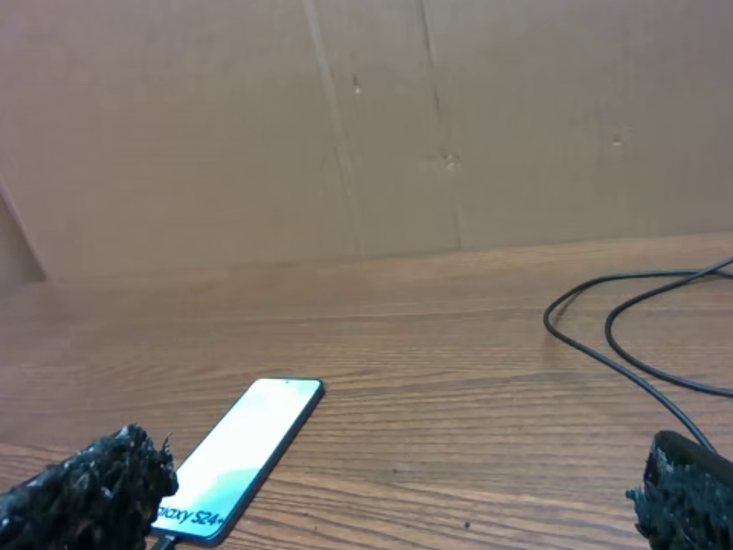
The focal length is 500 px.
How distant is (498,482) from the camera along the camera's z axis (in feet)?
0.998

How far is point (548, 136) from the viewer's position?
1.797 feet

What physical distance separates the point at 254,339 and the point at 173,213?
34.7cm

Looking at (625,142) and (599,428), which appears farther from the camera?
(625,142)

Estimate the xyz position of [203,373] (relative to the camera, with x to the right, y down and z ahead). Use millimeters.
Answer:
(-166, 101, 525)

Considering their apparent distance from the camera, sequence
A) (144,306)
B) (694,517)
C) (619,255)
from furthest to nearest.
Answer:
(144,306)
(619,255)
(694,517)

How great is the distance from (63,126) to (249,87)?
0.357 meters

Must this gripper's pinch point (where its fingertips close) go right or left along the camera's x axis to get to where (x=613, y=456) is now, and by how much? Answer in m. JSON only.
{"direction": "right", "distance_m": 0.147}

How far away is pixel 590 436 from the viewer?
316 mm

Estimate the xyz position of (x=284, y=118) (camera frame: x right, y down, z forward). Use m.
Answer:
(-0.106, -0.207, 0.664)

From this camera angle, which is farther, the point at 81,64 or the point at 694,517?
the point at 81,64

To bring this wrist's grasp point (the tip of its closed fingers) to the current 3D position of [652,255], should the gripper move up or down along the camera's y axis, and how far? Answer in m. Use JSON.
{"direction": "up", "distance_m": 0.055}

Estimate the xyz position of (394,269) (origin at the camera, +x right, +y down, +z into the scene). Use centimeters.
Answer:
(3.8, -0.7, 64.0)

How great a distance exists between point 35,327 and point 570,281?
2.484ft

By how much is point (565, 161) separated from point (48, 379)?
651 mm

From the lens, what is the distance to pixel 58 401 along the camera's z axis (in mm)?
547

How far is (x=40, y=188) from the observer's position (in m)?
0.899

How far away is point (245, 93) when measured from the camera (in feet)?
2.201

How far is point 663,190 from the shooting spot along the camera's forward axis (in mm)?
525

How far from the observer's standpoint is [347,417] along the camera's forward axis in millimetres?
400

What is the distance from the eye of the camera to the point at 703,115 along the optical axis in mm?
481

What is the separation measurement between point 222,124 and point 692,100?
22.86 inches

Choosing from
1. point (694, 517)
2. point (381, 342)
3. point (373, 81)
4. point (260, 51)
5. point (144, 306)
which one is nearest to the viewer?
point (694, 517)

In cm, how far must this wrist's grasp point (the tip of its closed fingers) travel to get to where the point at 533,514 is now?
22.8

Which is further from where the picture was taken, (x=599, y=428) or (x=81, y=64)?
(x=81, y=64)

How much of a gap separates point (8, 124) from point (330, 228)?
0.585 meters

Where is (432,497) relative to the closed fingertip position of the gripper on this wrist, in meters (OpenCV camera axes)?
(0.034, 0.105, 0.214)
